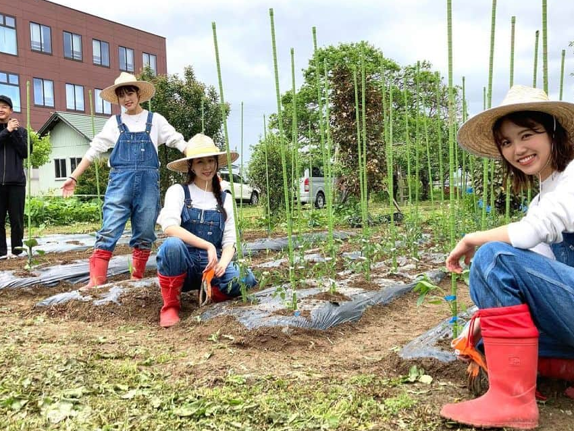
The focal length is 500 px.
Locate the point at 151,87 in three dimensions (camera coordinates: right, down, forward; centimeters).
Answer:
(-90, -85, 341)

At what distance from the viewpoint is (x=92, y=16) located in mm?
22725

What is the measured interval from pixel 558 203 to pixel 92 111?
3.54 m

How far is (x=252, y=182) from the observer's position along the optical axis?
1042 cm

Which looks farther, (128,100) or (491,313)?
(128,100)

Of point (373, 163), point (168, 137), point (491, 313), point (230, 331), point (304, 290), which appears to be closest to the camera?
point (491, 313)

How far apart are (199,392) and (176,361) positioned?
38 centimetres

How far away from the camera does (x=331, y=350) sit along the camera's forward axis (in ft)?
7.03

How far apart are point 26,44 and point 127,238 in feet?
60.7

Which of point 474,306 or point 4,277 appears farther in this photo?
point 4,277

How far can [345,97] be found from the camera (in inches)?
356

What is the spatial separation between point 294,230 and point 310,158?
1.36 m

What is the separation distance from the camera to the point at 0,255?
4.44 m

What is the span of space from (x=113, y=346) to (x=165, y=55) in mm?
25711

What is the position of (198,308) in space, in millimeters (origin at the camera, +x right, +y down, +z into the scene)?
(-472, 496, 2682)

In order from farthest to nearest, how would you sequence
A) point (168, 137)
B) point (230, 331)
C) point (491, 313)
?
point (168, 137) > point (230, 331) > point (491, 313)

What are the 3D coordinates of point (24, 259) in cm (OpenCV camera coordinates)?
(-223, 37, 436)

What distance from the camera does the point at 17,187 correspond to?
4.45 meters

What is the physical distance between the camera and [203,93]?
9003 mm

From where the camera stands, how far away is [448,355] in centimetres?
178

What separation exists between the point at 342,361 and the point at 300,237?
1234 mm

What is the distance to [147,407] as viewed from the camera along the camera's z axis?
61.5 inches

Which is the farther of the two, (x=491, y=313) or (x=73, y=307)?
(x=73, y=307)
